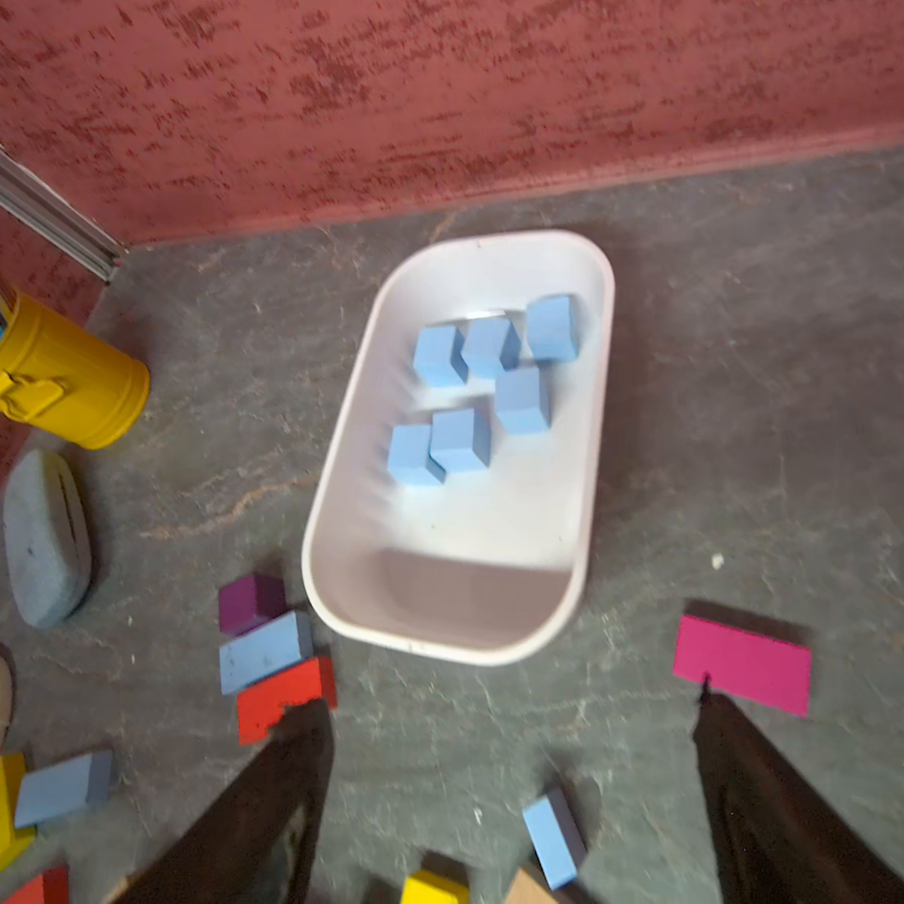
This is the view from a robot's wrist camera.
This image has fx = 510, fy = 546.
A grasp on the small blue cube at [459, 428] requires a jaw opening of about 3.8cm.
